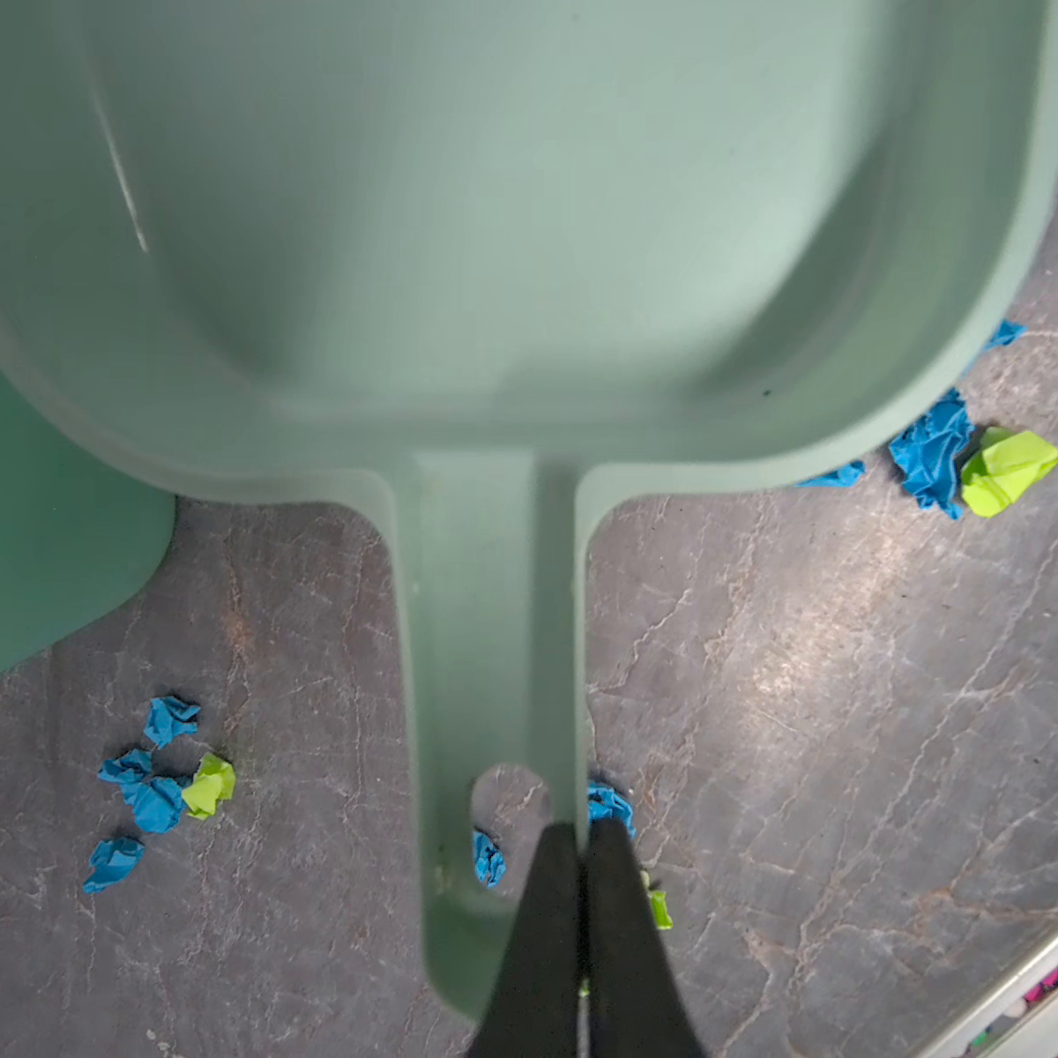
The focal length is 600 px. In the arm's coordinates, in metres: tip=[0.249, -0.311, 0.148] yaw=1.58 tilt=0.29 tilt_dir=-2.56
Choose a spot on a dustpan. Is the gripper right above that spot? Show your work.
Dustpan: pixel (493, 228)
Spot straight below the gripper: (621, 580)
Error right in the picture ≈ -0.016 m
Error up in the picture ≈ 0.094 m
Picture right, in the arm's axes = (cos(yaw), sin(yaw)) = (cos(1.58), sin(1.58)) = (-0.009, 1.000)
Picture up, in the arm's axes = (-sin(yaw), cos(yaw)) = (-1.000, -0.009)
Move = error right × picture right + error up × picture up = -0.016 × (-0.009, 1.000) + 0.094 × (-1.000, -0.009) = (-0.094, -0.017) m
Target = tip + move = (0.249, -0.311) + (-0.094, -0.017) = (0.155, -0.328) m
Length of the move = √((-0.094)² + (-0.017)²) = 0.096 m
Lined up (within 0.02 m)? 0.096 ≥ 0.02, so no
